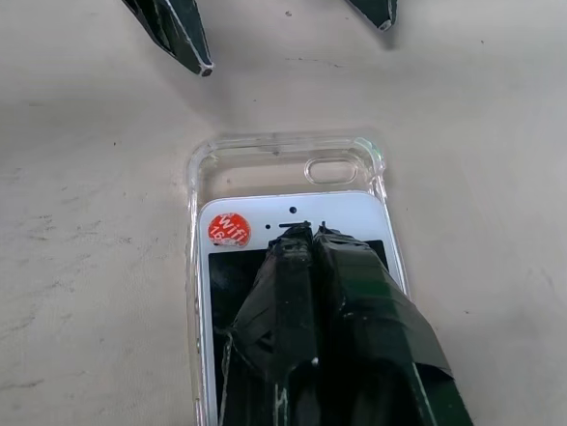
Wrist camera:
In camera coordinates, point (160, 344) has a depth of 96 millimeters.
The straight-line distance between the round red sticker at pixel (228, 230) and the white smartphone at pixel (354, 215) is 36 millimeters.
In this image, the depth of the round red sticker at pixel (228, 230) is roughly 103 millimeters.
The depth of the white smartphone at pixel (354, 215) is 110 millimeters.
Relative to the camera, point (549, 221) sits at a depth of 123 millimeters.
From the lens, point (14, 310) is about 93 millimeters away.
